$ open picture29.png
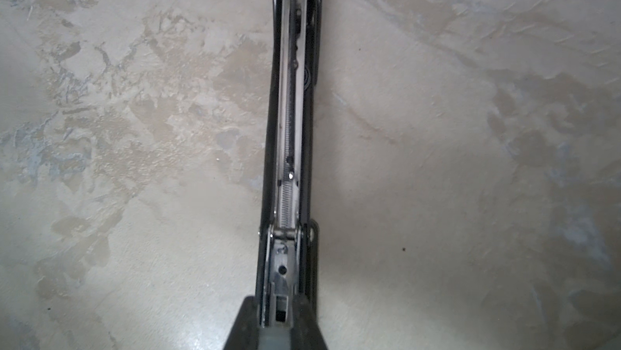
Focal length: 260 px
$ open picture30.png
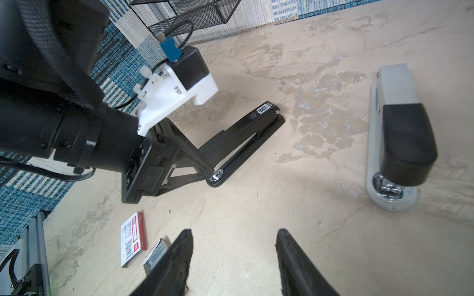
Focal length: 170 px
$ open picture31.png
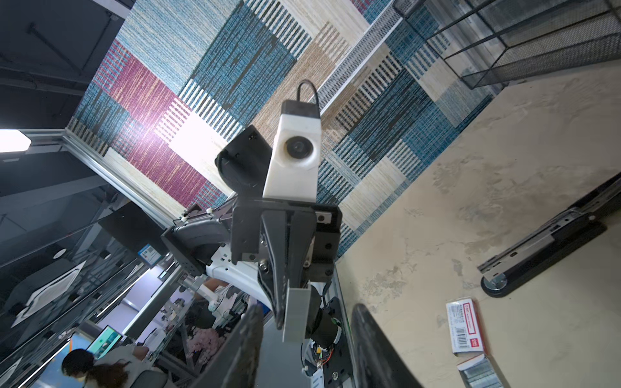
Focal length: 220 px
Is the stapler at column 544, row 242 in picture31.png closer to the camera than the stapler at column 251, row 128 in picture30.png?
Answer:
Nope
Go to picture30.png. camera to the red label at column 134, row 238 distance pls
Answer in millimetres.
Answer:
Roughly 273 mm
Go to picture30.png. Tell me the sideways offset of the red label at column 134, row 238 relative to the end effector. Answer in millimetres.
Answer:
Left: 161 mm
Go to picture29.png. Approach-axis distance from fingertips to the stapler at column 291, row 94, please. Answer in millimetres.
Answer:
Roughly 83 mm
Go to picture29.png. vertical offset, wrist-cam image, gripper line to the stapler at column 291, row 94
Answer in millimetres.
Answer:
Up: 54 mm
